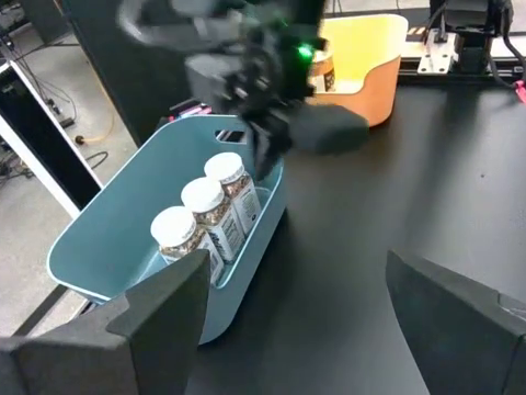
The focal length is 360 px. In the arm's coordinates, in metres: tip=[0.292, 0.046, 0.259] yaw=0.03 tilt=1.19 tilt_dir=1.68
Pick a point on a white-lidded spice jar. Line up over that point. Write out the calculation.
White-lidded spice jar: pixel (224, 168)
Where the gripper would land: below the picture
Offset right in the picture: about -0.092 m
Offset up in the picture: about 0.266 m
Picture right, in the arm's axes = (cos(yaw), sin(yaw)) = (cos(0.03), sin(0.03)) = (1.000, 0.030)
Picture up, in the arm's axes = (-sin(yaw), cos(yaw)) = (-0.030, 1.000)
Move = offset right * picture right + offset up * picture up = -0.092 * (1.000, 0.030) + 0.266 * (-0.030, 1.000) = (-0.100, 0.263) m
New position = tip + move = (0.292, 0.046) + (-0.100, 0.263) = (0.192, 0.309) m
Distance to move = sqrt((-0.100)^2 + 0.263^2) = 0.281 m
Lined up already (within 0.02 m)? 0.281 >= 0.02, so no
